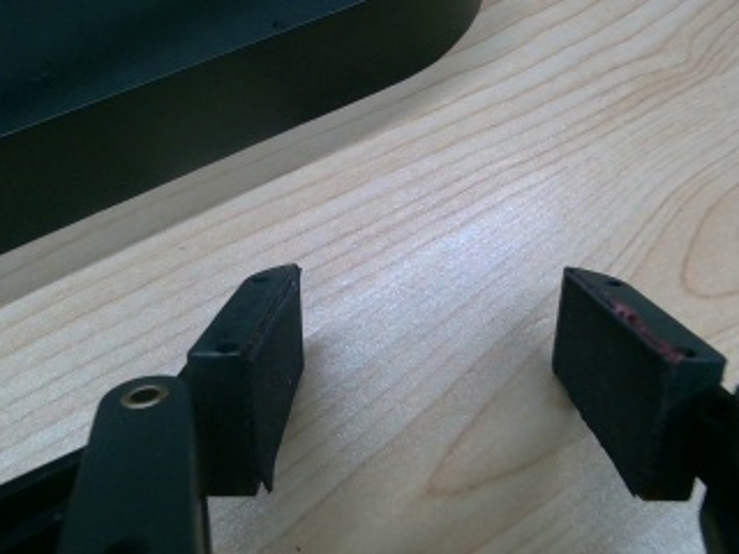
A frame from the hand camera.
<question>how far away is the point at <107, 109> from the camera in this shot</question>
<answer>About 10.9 centimeters</answer>
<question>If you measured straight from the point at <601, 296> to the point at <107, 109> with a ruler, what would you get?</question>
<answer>About 10.6 centimeters</answer>
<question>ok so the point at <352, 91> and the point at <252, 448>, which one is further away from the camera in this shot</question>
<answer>The point at <352, 91></answer>
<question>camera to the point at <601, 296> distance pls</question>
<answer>About 7.8 centimeters</answer>
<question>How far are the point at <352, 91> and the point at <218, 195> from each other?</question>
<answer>About 4.9 centimeters</answer>
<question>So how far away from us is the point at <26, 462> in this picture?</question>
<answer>About 9.9 centimeters</answer>
